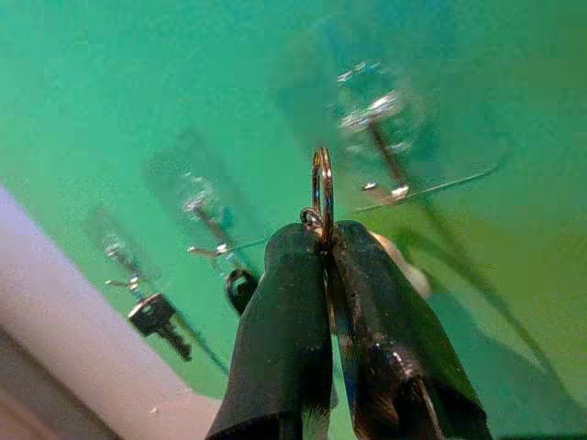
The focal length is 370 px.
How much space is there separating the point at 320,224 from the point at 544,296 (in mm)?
83

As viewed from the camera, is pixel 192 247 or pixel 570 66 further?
pixel 192 247

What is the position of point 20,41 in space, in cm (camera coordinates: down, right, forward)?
(-8.3, -13.1, 17.8)

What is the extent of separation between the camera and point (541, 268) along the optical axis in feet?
0.389

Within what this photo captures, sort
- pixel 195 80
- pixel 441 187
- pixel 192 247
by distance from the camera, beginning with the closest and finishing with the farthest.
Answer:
pixel 441 187 → pixel 195 80 → pixel 192 247

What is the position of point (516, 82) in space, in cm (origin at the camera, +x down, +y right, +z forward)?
(-3.3, 5.6, 9.3)

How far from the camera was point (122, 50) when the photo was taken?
0.147 m

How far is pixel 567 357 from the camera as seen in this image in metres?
0.135

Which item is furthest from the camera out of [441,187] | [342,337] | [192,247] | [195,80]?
[192,247]

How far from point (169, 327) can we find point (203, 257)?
9.0 cm

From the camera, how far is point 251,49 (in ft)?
0.396

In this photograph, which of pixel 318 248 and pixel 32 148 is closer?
pixel 318 248

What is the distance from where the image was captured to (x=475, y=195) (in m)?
0.114

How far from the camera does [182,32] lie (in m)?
0.130

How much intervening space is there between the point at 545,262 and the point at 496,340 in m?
0.045

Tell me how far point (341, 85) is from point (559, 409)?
0.157 meters

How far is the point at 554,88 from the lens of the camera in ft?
0.297

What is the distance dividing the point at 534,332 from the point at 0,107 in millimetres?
299

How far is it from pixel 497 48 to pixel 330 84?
0.045 metres

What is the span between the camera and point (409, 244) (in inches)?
5.39

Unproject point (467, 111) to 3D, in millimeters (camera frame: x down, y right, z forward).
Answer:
(-29, 48, 102)

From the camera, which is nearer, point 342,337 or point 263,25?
point 342,337

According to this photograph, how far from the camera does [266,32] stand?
11.5 cm
